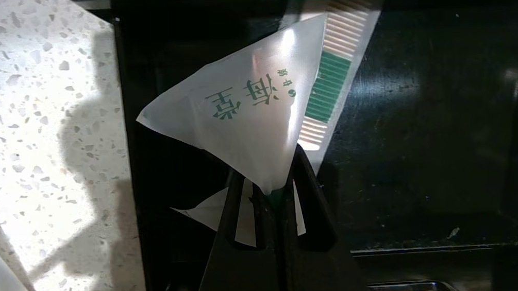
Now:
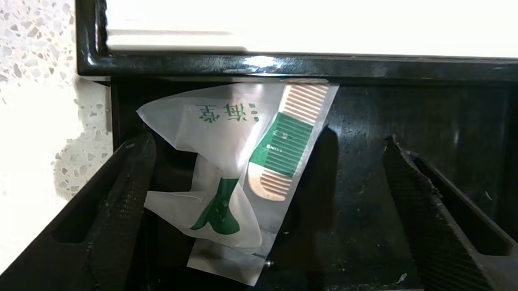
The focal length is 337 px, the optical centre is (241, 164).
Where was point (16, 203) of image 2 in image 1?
[30, 165]
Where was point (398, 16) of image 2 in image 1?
out of view
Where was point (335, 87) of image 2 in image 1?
[377, 11]
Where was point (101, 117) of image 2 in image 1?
[110, 67]
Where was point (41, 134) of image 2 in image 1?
[48, 90]
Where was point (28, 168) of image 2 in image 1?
[38, 128]
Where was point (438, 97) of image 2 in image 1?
[503, 18]
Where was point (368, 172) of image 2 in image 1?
[416, 114]
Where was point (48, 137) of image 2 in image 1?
[56, 92]
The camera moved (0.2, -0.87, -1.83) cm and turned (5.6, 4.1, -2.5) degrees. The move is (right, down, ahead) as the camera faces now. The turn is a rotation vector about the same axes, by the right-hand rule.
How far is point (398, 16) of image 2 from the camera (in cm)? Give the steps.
Same point in image 1: out of view, so can't triangulate
Estimated depth ≈ 12.4 cm
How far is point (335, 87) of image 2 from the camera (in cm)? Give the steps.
Same point in image 1: (377, 11)
Lens distortion: small
Without the rotation = (377, 11) rotated by (-5.6, -4.1, 2.5) degrees = (351, 58)
Parallax in y = 58 - 87 = -29 px
Pixels from centre = 58 - 164 = -106 px
Depth = (focal length × move down - pixels from centre × move ahead) / parallax = (337 × (-0.87) - (-106) × (-1.83)) / (-29) = (-293.19 - 193.98) / (-29) = -487.17 / (-29) = 16.8 cm
